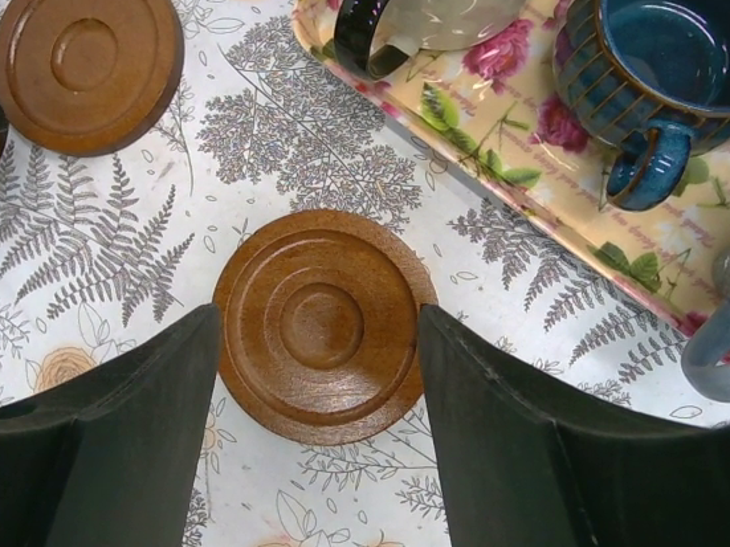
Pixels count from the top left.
Between the coaster @ 319,297 and the floral tray @ 482,105, the object the gripper's fingertips would have to travel farther to reach is the floral tray.
The gripper backs away from the dark blue cup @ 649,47 by moving to the left.
Toward the dark blue cup, the coaster @ 319,297 must move in the image in this vertical direction: up.
